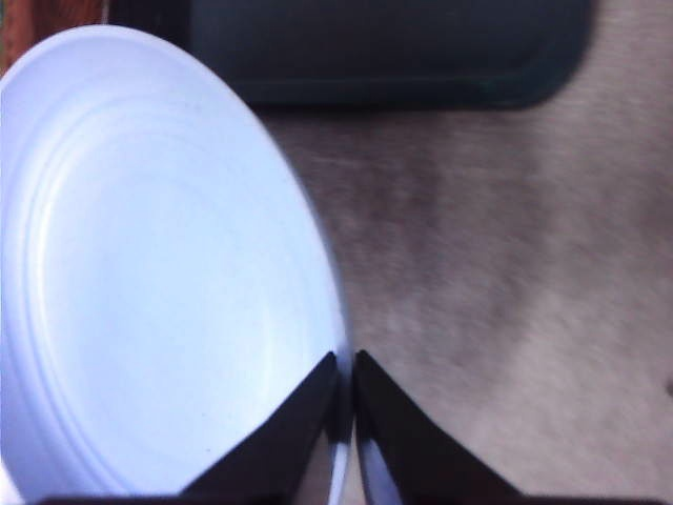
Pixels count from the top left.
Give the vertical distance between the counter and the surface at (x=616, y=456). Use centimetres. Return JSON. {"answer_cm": 0.0}
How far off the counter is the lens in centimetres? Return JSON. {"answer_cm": 18.4}
